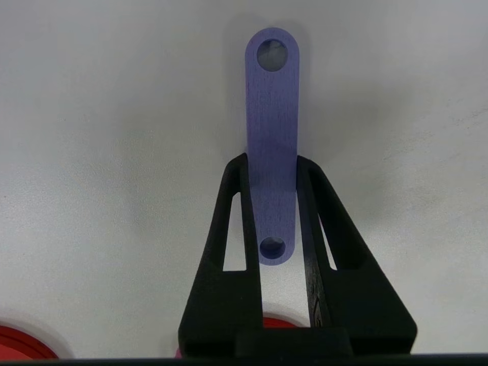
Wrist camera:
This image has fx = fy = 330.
Query: Measure the purple bar at (272,101) for me, longest side. Measure in millimetres. Digits only.
Result: 82
Query: 30 millimetres of clearance, enough for the purple bar at (272,101)? Yes or no?
Result: yes
